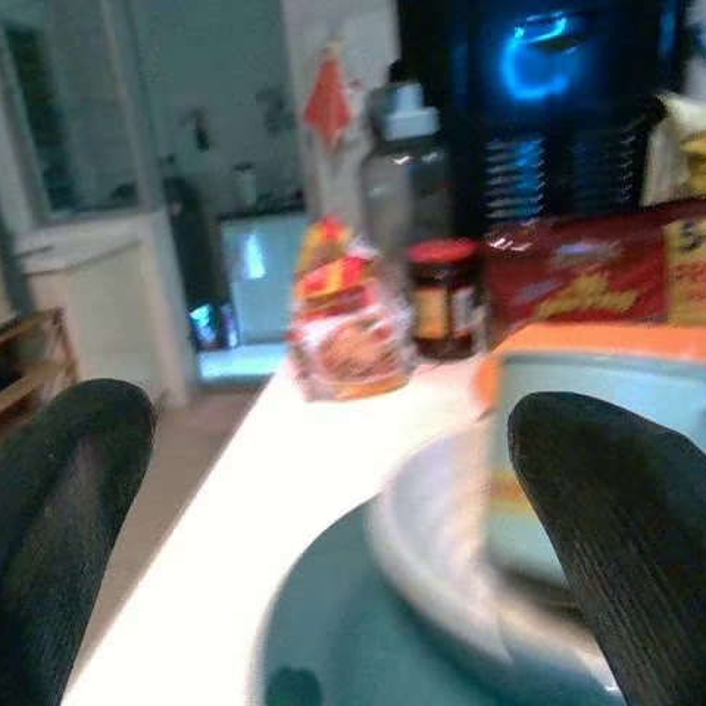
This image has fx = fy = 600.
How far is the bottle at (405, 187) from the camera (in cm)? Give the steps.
Physical size ≈ 8.5 cm
Edge pixels: (362, 190), (449, 186)
Size in pixels = √((449 - 362)² + (190 - 186)²) = 87 px
Depth = focal length × physical size / size in pixels = 600 × 8.5 / 87 = 58.6 cm
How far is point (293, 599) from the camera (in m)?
0.252
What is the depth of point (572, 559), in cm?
8.7
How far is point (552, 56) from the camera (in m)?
0.599
